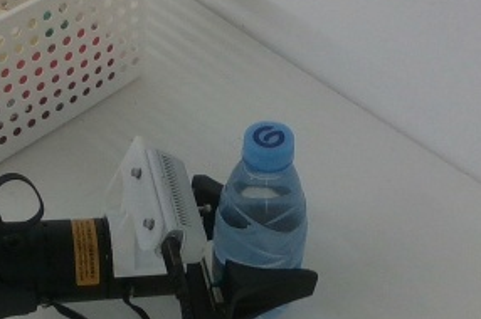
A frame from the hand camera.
**So the gripper opens to 6 cm. Is the cap at [269, 138] too wide for it?
[1] Yes
[2] No**
[2]

**To bring the bottle at [259, 234] over to the cap at [269, 138], does the robot need to move it down or up in the image?
[1] up
[2] down**
[1]

